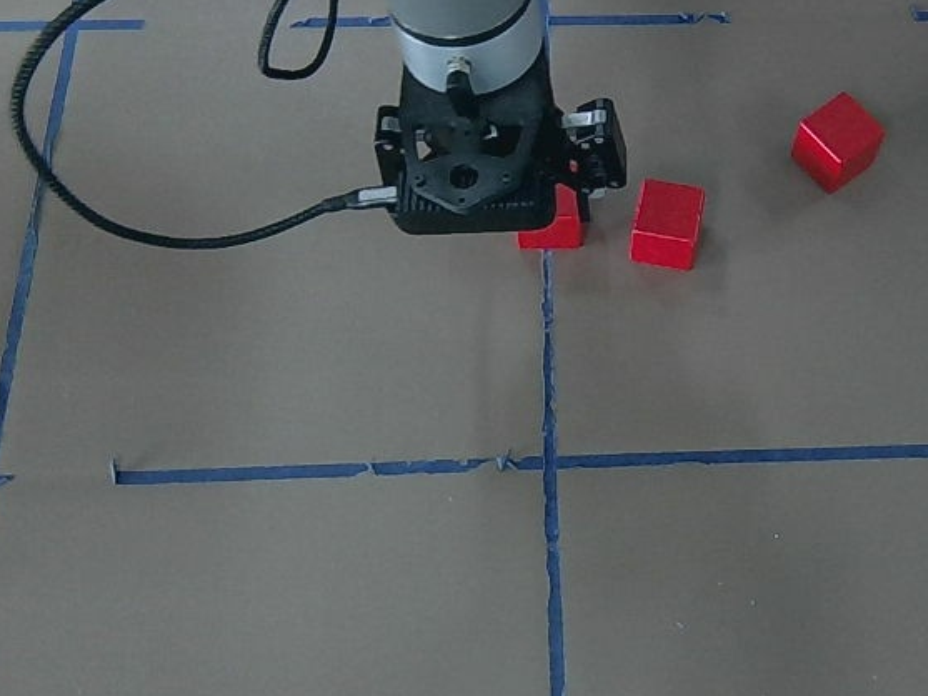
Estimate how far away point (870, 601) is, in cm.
80.4
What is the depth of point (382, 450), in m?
0.833
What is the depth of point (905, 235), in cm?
92.3
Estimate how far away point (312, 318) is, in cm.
87.4
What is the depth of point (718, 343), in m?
0.880
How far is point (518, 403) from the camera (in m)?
0.850
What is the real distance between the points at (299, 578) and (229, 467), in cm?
9.8
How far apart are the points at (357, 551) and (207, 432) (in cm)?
14.4
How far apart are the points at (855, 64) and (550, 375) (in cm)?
38.9
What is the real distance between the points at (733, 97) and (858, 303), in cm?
21.1
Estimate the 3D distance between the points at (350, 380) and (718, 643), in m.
0.328
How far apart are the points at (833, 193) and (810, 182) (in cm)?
2.1
